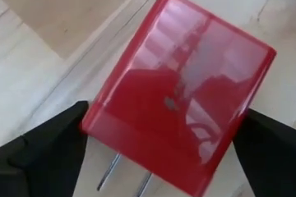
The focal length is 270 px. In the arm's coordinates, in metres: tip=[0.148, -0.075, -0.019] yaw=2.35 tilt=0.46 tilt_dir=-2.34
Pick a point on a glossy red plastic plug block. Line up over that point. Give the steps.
Glossy red plastic plug block: pixel (180, 85)
Going straight down, the gripper lands at: (161, 114)
Offset right in the picture ≈ 0.004 m
Offset up in the picture ≈ 0.011 m
Picture right, in the arm's axes = (cos(yaw), sin(yaw)) = (cos(2.35), sin(2.35)) = (-0.703, 0.711)
Picture up, in the arm's axes = (-sin(yaw), cos(yaw)) = (-0.711, -0.703)
Move = offset right * picture right + offset up * picture up = 0.004 * (-0.703, 0.711) + 0.011 * (-0.711, -0.703) = (-0.011, -0.005) m
Goal = tip + move = (0.148, -0.075) + (-0.011, -0.005) = (0.137, -0.080) m
Length of the move = sqrt((-0.011)^2 + (-0.005)^2) = 0.012 m
Lined up already (within 0.02 m)? 0.012 < 0.02, so yes
